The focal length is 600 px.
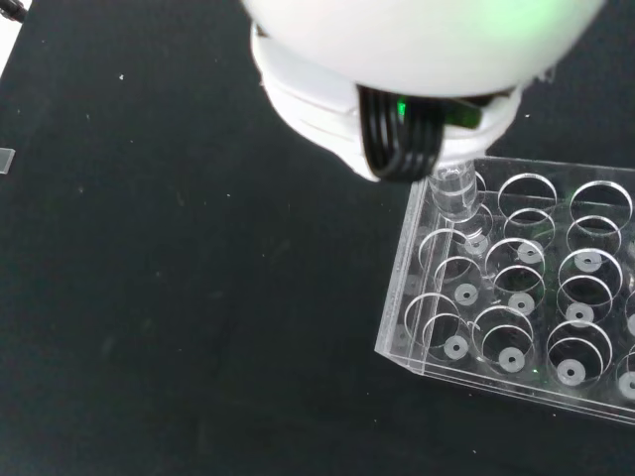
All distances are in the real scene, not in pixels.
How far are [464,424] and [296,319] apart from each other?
0.094m

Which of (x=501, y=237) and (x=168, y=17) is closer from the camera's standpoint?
(x=501, y=237)

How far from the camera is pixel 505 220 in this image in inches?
10.89

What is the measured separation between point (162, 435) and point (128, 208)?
133mm

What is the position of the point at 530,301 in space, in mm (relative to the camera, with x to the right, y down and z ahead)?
(92, 28, 267)

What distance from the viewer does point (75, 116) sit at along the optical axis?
1.308 feet

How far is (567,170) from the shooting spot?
9.56 inches

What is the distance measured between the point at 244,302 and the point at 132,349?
69mm

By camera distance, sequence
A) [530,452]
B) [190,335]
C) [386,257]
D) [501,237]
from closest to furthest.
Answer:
[530,452]
[501,237]
[386,257]
[190,335]

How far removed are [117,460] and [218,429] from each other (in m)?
0.059

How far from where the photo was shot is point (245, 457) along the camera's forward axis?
11.56 inches

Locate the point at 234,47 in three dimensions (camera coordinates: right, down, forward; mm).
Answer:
(-52, -118, 372)

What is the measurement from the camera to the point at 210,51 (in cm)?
37.8

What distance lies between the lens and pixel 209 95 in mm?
367

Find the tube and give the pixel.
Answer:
(453,192)

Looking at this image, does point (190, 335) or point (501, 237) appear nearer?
point (501, 237)

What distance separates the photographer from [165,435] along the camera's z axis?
0.311 m

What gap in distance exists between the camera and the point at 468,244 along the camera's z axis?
0.283 meters
